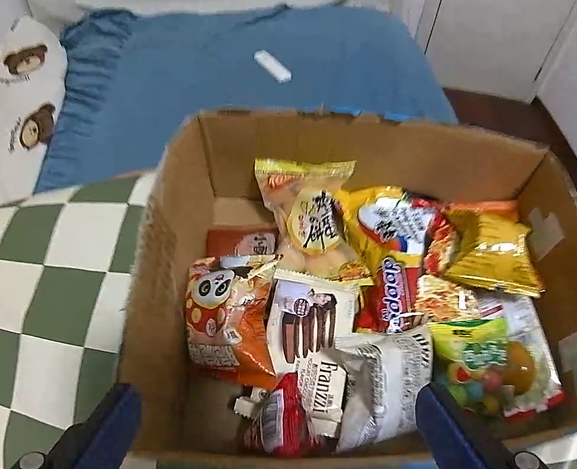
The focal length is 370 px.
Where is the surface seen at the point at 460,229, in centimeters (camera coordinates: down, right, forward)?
(-0.8, 14.6, 28.6)

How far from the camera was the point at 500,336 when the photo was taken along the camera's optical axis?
0.231 m

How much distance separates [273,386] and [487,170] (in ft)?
0.874

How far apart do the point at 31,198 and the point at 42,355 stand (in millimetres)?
198

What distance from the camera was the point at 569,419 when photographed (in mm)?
200

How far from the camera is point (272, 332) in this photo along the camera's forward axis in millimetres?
239

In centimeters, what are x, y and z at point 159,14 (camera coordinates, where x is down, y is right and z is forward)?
(-85.6, -46.9, 114.2)

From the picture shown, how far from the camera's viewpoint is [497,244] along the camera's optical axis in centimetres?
23.8

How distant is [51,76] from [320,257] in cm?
111.4

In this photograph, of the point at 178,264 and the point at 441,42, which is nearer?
the point at 178,264

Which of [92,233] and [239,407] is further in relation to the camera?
[92,233]

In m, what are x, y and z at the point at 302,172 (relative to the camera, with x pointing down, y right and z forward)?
(-0.052, 0.012, 0.300)

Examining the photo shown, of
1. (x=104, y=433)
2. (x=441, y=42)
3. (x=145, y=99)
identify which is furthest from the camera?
(x=441, y=42)

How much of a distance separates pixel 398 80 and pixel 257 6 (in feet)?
2.085

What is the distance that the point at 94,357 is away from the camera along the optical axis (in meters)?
0.252

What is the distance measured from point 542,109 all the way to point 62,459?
2453mm

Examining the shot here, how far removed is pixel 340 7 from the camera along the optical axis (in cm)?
120.5

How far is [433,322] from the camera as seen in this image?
0.238 m

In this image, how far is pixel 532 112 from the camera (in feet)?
5.819

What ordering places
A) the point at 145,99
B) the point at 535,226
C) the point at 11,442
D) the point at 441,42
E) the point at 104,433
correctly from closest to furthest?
the point at 104,433 < the point at 11,442 < the point at 535,226 < the point at 145,99 < the point at 441,42

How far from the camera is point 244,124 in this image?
0.907 ft

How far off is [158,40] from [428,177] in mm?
1116

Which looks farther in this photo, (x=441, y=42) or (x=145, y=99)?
(x=441, y=42)
